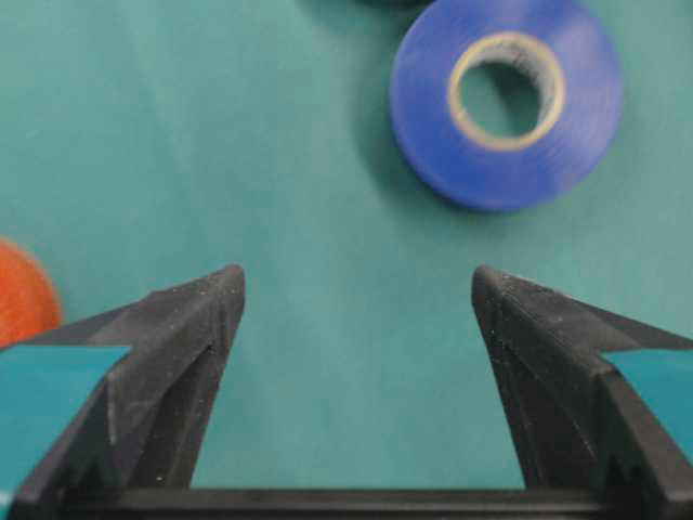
1. The point at (526, 351) is less than 7 inches from camera, true?
a) Yes
b) No
a
2. depth of the blue roll seen at (508, 100)
a) 4.5 inches
b) 9.5 inches
c) 2.1 inches
b
3. Find the real distance, not the image one, between the blue roll seen at (508, 100) and the orange roll seen at (20, 294).
a) 3.5 inches
b) 7.0 inches
b
4. what depth is the orange roll seen at (20, 294) at
a) 5.7 inches
b) 13.5 inches
c) 20.9 inches
d) 8.8 inches
d
5. Which is more close to camera, the point at (213, 334) or the point at (21, 83)?
a) the point at (21, 83)
b) the point at (213, 334)
b
